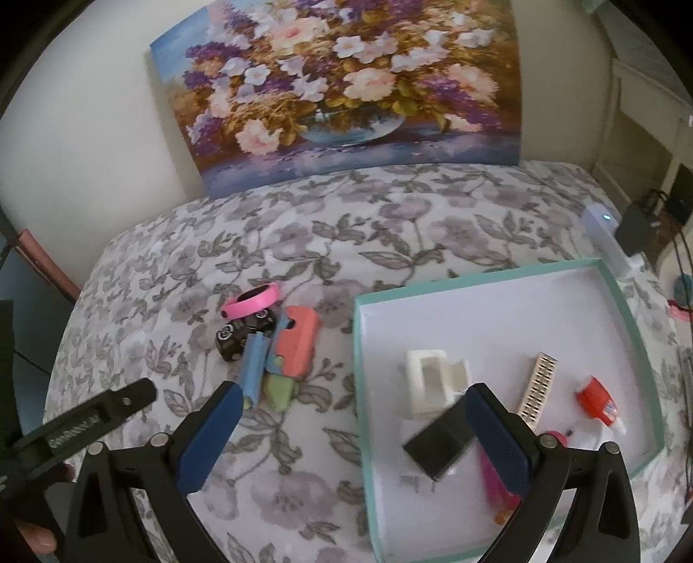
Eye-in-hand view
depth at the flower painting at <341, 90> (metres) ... 0.30
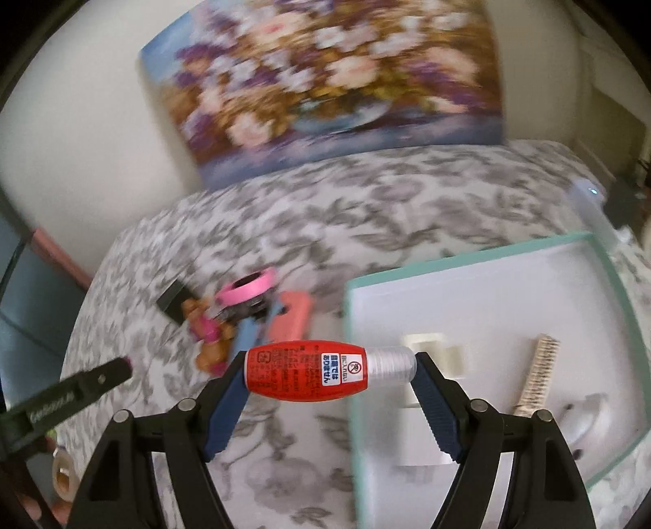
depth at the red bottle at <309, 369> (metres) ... 0.09
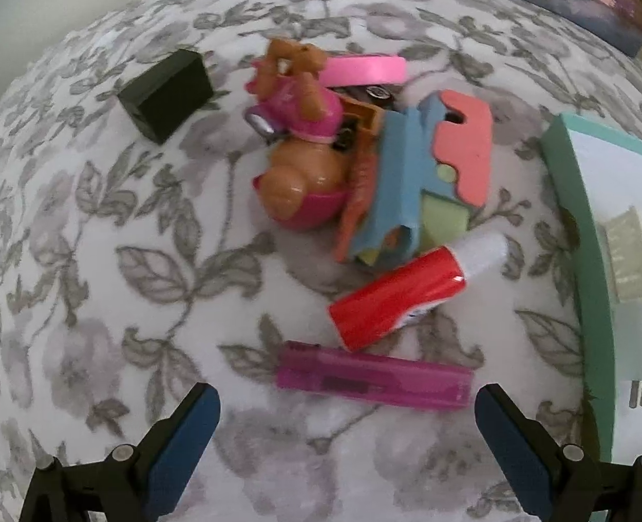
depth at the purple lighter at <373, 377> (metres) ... 0.12
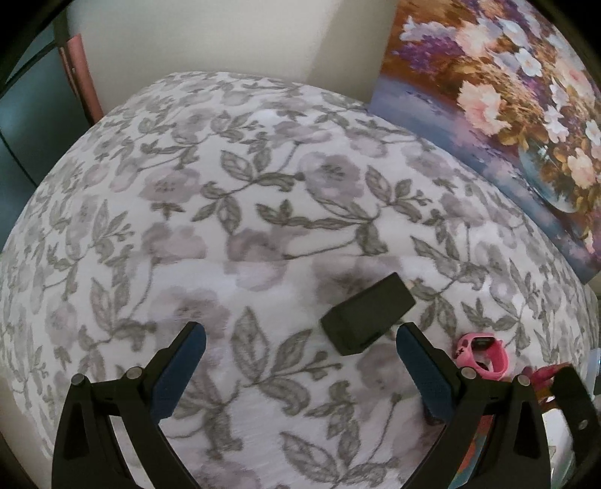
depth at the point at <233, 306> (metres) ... 0.16
